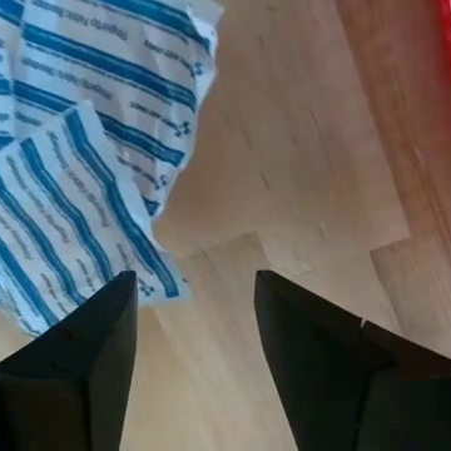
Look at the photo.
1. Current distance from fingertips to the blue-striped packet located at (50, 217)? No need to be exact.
0.05 m
